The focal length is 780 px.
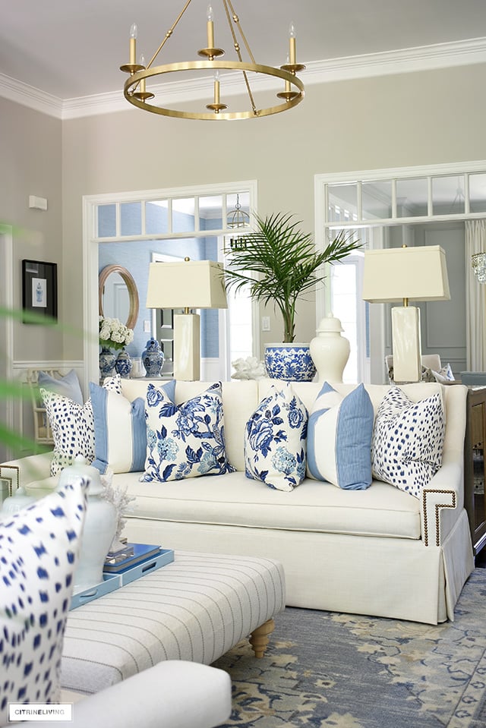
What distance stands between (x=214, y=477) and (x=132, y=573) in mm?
1246

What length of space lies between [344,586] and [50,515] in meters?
2.30

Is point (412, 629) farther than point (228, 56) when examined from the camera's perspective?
No

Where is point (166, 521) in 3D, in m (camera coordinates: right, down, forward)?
(-0.32, 0.65, 3.23)

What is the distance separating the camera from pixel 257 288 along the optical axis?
4367 millimetres

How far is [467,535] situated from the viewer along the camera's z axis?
134 inches

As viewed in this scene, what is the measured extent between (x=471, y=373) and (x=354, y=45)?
2.59 m

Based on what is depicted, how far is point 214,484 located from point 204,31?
3249 mm

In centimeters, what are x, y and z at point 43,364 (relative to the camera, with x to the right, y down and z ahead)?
(-160, 0, 626)

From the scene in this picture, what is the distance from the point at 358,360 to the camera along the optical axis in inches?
356

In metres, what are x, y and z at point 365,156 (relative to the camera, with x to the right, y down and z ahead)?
(0.88, -1.49, 5.58)

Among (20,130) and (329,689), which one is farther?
(20,130)

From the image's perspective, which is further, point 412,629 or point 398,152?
point 398,152

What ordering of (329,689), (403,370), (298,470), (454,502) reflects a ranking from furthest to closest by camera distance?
(403,370) > (298,470) > (454,502) > (329,689)

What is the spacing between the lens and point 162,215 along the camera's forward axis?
861 centimetres

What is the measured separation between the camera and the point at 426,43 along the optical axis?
5289 mm

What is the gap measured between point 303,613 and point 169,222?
400 centimetres

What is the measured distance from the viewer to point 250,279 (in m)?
3.97

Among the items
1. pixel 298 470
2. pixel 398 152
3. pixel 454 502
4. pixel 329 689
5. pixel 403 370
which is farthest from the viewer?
pixel 398 152

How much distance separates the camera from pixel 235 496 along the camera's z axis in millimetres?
3168

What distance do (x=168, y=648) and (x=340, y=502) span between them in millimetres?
1273

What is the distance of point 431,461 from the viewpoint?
3141 millimetres

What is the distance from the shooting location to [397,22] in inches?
195
